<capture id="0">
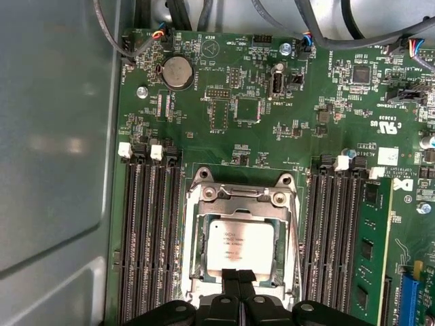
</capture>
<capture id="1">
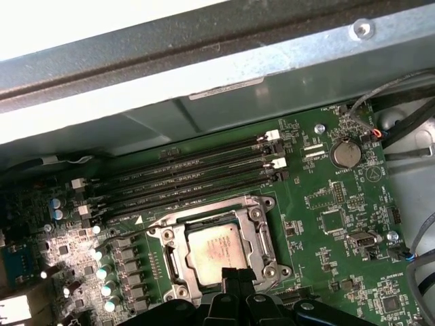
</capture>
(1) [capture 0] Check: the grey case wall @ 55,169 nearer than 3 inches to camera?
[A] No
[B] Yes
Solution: A
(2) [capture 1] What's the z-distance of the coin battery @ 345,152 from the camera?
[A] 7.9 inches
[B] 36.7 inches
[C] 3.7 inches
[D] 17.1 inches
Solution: A
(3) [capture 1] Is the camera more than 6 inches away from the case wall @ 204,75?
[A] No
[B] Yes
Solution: A
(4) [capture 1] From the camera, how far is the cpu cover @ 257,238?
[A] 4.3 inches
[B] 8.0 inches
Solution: B
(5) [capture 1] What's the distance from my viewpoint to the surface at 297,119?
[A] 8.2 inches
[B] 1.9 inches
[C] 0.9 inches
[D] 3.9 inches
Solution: A
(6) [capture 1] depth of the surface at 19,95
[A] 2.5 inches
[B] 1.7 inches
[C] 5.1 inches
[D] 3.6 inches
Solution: A
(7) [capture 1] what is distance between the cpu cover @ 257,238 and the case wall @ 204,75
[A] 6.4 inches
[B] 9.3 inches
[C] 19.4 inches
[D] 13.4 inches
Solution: A
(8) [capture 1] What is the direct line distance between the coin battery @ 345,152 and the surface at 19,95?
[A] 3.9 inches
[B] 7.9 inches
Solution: B
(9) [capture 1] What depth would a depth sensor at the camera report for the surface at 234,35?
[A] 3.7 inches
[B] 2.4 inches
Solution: B
